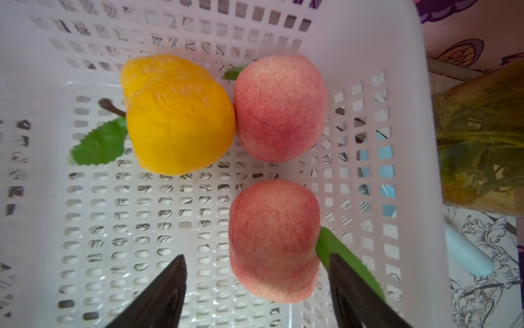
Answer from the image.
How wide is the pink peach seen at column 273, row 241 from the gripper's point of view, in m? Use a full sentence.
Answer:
A gripper closing on the pink peach seen at column 273, row 241 needs an opening of about 0.055 m.
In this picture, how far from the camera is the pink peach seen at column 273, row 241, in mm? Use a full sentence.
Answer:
Looking through the camera, the pink peach seen at column 273, row 241 is about 104 mm away.
